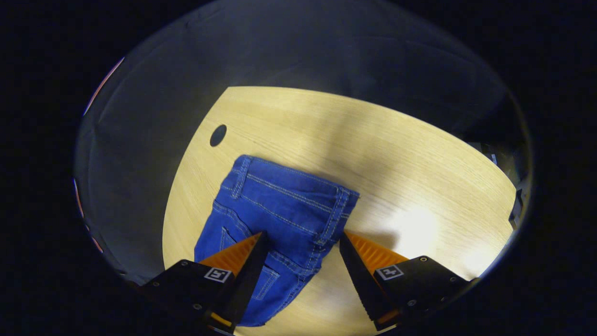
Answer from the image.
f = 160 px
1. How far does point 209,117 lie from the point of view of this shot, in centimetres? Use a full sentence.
Along the camera's viewing axis, point 209,117 is 35.4 centimetres out.
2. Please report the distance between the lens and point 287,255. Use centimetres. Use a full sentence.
Seen from the camera, point 287,255 lies at a depth of 13.6 centimetres.
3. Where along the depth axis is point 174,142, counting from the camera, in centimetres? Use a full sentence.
Along the camera's viewing axis, point 174,142 is 31.7 centimetres out.
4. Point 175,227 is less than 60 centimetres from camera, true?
Yes.
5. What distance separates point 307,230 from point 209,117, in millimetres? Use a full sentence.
A string stretched from point 307,230 to point 209,117 would measure 402 millimetres.
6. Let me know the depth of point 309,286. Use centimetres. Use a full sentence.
Looking through the camera, point 309,286 is about 12.6 centimetres away.
